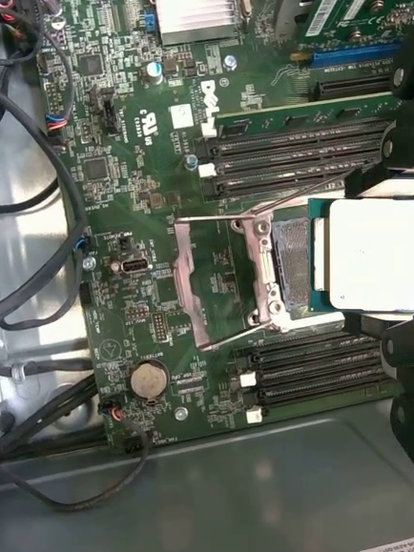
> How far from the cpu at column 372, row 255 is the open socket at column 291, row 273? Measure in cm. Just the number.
8.0
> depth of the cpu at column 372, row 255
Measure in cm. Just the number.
14.0
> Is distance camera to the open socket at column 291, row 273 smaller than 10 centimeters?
no
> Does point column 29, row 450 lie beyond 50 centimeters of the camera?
no
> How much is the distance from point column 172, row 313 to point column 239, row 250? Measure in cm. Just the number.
5.4
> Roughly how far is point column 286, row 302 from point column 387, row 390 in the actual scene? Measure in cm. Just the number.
8.5
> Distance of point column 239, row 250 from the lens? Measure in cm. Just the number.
22.1
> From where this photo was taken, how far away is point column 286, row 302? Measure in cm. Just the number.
21.9
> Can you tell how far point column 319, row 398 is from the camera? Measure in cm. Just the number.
22.4
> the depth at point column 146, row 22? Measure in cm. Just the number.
20.8
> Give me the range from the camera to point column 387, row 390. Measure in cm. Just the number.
22.8
